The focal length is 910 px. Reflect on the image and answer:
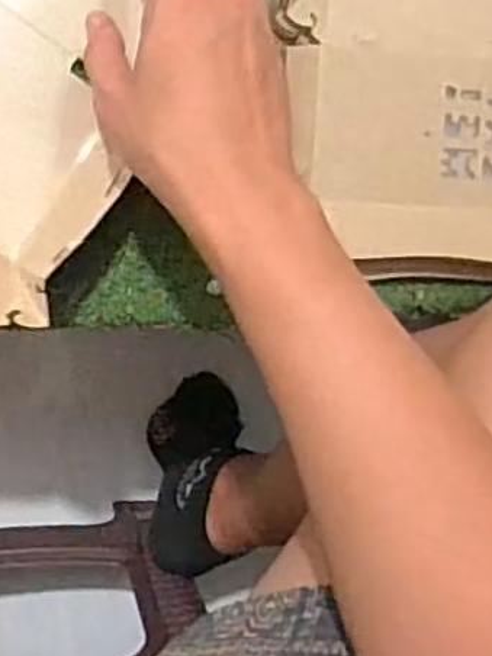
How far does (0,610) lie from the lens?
0.94 meters

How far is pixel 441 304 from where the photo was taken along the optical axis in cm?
60.3

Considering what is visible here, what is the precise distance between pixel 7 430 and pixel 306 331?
0.63 m

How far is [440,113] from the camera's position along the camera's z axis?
572 millimetres

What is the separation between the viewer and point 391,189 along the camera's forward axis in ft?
1.88

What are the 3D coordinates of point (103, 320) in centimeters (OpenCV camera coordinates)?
(-8.5, -0.5, 53.6)

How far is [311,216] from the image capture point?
41.3cm

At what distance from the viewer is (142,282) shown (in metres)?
0.54

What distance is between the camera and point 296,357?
0.39 m

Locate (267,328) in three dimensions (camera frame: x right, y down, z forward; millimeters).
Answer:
(9, 0, 394)

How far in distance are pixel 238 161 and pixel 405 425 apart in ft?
0.45

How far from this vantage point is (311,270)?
39.9 cm

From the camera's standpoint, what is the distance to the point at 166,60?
0.41 meters

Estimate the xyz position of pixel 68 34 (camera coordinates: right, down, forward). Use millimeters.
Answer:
(-103, -170, 524)
